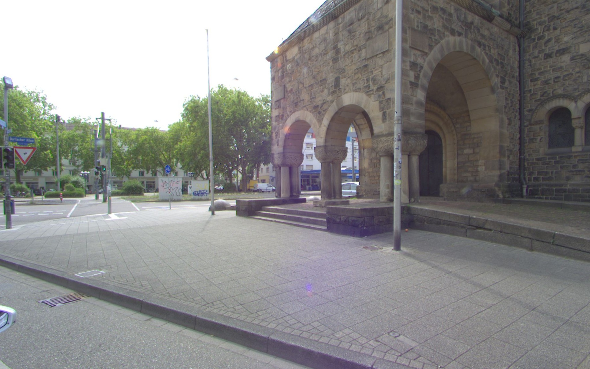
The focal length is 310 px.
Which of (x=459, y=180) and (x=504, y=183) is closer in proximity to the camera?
(x=504, y=183)

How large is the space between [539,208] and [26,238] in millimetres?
15672

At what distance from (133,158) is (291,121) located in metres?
78.8

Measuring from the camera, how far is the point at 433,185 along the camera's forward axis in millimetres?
14461

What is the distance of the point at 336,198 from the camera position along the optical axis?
1139 cm

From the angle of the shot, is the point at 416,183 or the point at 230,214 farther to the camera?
the point at 230,214

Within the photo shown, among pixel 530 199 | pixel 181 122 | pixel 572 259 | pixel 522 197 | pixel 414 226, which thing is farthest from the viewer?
pixel 181 122

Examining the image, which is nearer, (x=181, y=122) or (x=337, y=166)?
(x=337, y=166)

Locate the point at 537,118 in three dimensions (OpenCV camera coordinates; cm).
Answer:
(902, -237, 1175)

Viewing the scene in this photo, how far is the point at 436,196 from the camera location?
14371 millimetres

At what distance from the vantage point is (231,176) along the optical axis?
237 ft

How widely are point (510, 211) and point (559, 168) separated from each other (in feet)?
13.5

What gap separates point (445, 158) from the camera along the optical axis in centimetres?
1341

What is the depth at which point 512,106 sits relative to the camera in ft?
38.5

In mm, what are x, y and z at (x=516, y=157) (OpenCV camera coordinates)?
(8350, -979, 11890)

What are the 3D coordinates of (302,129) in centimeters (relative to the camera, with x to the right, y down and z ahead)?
(30, -220, 1321)

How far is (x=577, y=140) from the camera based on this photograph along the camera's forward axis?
10899 mm

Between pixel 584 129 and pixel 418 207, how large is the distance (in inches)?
303

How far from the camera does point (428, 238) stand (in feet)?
23.1

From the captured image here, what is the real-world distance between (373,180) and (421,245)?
1002 centimetres

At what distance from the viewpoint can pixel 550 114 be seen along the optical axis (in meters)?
11.6

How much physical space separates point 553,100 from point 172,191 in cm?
2747

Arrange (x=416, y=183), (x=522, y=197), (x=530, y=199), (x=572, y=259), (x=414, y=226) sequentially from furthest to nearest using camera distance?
(x=522, y=197) > (x=530, y=199) > (x=416, y=183) > (x=414, y=226) > (x=572, y=259)
